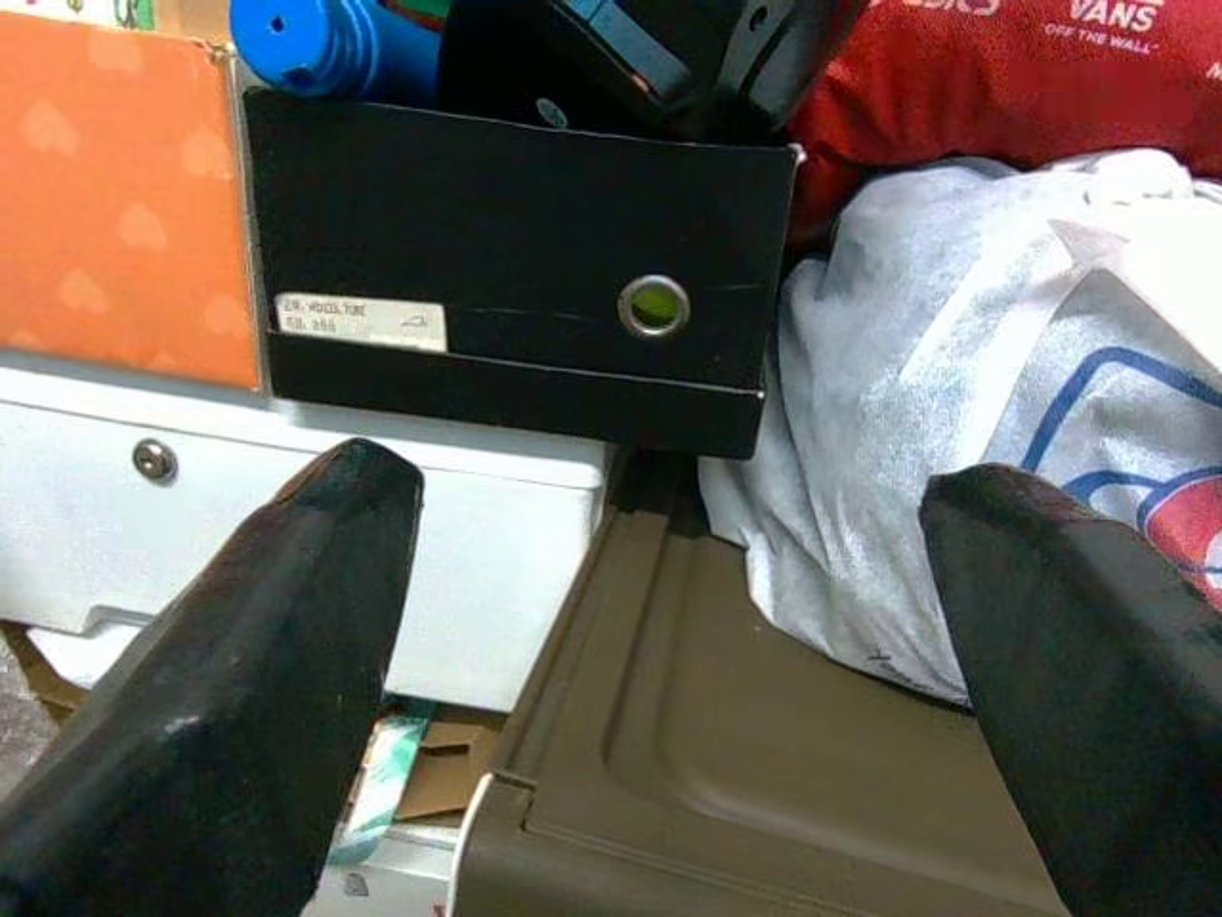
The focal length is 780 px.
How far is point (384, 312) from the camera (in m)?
0.317
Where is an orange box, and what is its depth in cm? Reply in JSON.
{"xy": [121, 186], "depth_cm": 30.7}
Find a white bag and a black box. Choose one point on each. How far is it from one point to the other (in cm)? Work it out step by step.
White bag: pixel (995, 314), depth ≈ 28.1 cm
Black box: pixel (510, 228), depth ≈ 29.0 cm
Difference across the image ≈ 18.1 cm
Depth difference = 29.0 - 28.1 = 0.9 cm
Total distance = sqrt(difference across the image^2 + depth difference^2) = sqrt(18.1^2 + 0.9^2) = 18.1 cm
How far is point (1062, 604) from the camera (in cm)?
7.2
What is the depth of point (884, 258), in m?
0.343
